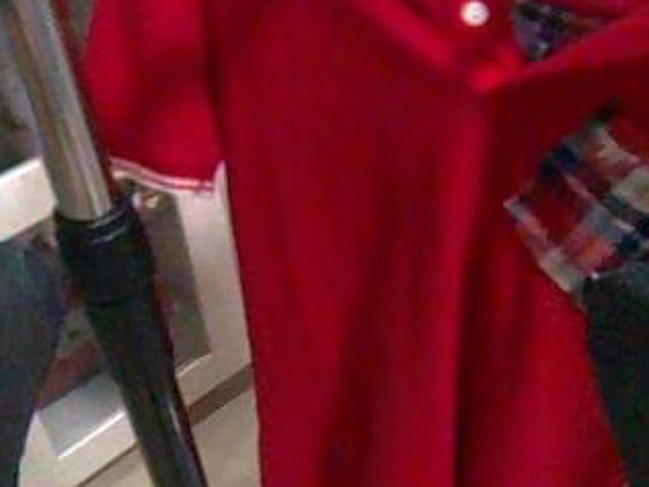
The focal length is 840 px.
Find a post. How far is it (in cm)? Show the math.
Pixel: (77, 185)
Edge pixels: (57, 233), (131, 209)
Apparent span = √((131 - 57)² + (233 - 209)²) = 78 px
Physical span ≈ 2.6 cm
Depth = focal length × physical span / apparent span = 840 × 2.6 / 78 = 28.0 cm
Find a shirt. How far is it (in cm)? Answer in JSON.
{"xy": [403, 144], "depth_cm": 44.5}
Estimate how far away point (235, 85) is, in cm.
48.0
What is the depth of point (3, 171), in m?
0.806
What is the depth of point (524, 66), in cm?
39.7
